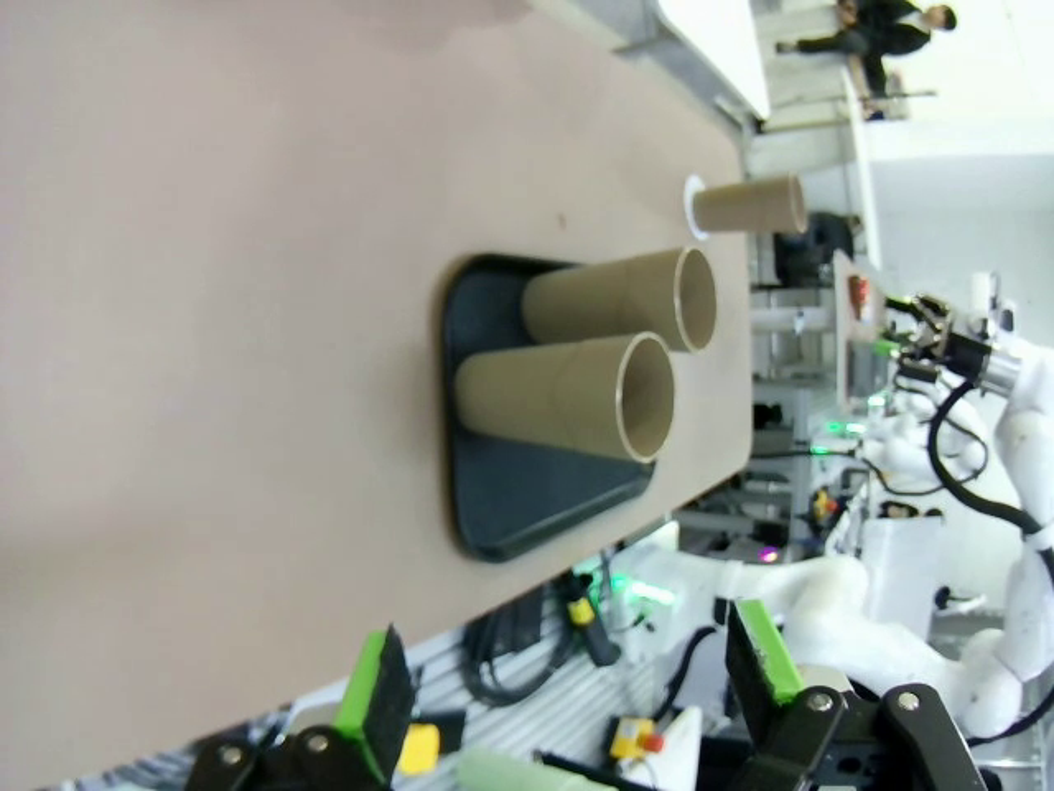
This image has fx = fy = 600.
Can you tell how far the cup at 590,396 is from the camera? 37.6 cm
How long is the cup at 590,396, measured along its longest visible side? 16.6 cm
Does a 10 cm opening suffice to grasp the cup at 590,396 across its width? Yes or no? yes
